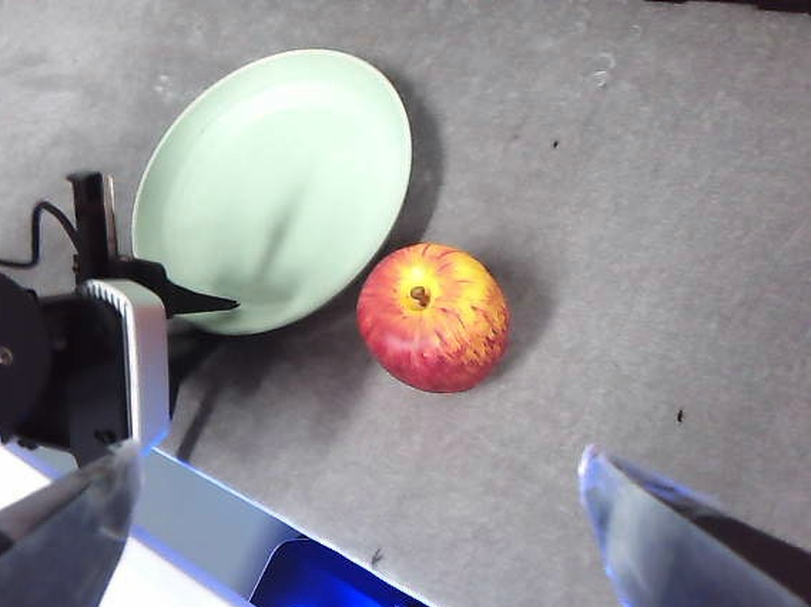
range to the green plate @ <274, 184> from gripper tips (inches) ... 13.3
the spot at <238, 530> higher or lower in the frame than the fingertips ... lower
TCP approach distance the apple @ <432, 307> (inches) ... 6.5
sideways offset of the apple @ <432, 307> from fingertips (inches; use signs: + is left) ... -1.2
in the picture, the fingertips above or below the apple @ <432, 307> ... below
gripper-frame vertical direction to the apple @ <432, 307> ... down
